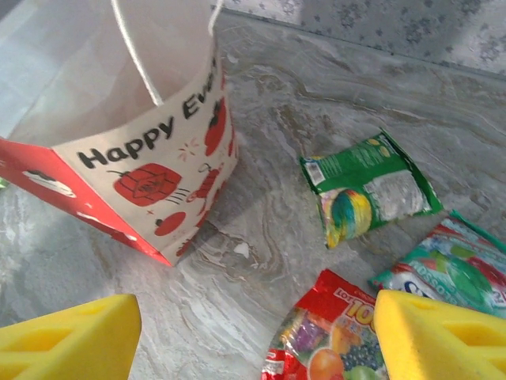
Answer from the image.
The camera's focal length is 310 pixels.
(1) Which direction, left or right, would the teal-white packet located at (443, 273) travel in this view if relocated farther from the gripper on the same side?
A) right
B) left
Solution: A
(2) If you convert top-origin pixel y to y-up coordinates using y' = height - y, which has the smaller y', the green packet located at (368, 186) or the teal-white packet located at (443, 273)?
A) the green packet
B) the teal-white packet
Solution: B
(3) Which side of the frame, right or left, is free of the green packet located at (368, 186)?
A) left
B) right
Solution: A
